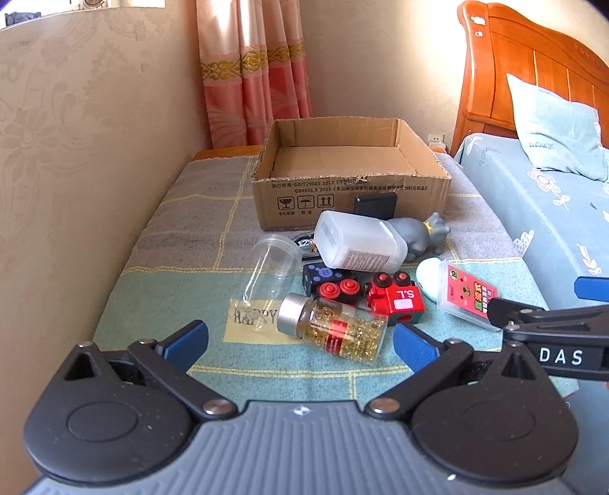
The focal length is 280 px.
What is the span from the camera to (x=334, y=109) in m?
1.114

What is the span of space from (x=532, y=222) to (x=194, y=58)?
97.9 centimetres

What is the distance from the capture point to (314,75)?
1008mm

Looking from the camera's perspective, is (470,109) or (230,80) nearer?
(230,80)

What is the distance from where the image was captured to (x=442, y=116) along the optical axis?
108.8 centimetres

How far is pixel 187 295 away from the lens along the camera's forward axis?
0.307m

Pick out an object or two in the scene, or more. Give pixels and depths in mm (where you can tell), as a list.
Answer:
- pink-labelled plastic case (465, 301): 247 mm
- black toy car (331, 284): 272 mm
- clear cup (271, 262)
- red toy train (395, 296): 259 mm
- white plastic bottle (358, 243): 267 mm
- empty cardboard box (351, 183): 323 mm

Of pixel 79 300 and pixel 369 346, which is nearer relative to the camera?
pixel 369 346

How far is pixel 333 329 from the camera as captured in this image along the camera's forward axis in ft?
0.741

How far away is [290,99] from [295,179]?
58.2cm

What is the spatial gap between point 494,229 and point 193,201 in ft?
1.553

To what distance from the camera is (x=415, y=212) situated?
35.0 cm

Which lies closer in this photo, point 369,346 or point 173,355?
point 173,355

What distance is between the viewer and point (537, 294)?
0.892ft

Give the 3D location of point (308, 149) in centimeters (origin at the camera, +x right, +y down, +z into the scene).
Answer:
(1.5, -20.6, 52.3)

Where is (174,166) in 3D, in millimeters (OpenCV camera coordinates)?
(-252, -177, 508)

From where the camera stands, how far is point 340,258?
0.881ft

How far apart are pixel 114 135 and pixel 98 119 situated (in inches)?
1.67
